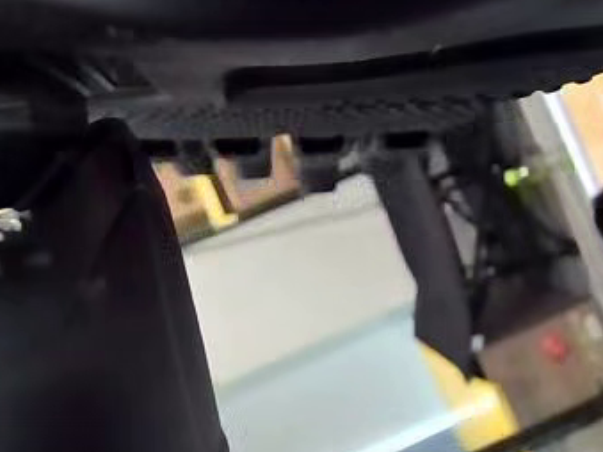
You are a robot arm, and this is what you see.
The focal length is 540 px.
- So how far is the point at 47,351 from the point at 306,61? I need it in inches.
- I get 2in.
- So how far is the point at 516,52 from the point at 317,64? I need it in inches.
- I get 1in.
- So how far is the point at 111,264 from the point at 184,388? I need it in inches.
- I get 1in.
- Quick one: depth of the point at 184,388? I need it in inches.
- It's 3in away.
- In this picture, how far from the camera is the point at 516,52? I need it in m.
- Its depth is about 0.07m.
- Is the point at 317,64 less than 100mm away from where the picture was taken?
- Yes
